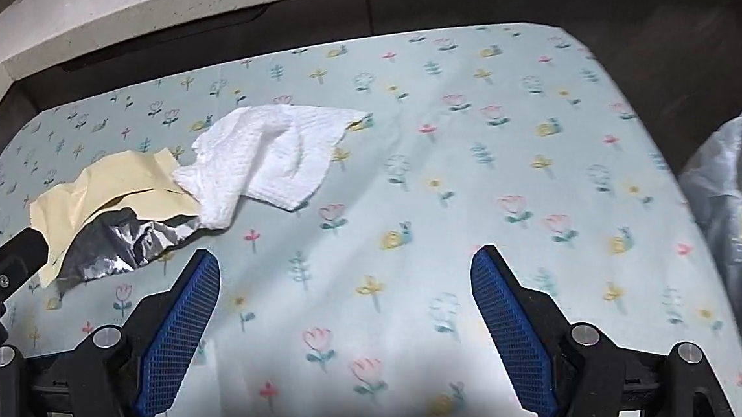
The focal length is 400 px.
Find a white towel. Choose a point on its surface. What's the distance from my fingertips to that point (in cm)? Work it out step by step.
Where the fingertips would meet: pixel (348, 263), depth ≈ 12.9 cm
White towel: pixel (269, 153), depth ≈ 26.4 cm
Forward = object depth - fingertip depth = 26.4 - 12.9 = 13.5 cm
Right of the fingertips ≈ -5.1 cm
Down from the fingertips ≈ -3.6 cm
Straight-line distance = √(forward² + right² + down²) = √(13.5² + (-5.1)² + (-3.6)²) = 14.9 cm
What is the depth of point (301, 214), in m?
0.25
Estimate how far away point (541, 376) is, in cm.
6.5
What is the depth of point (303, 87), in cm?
32.9
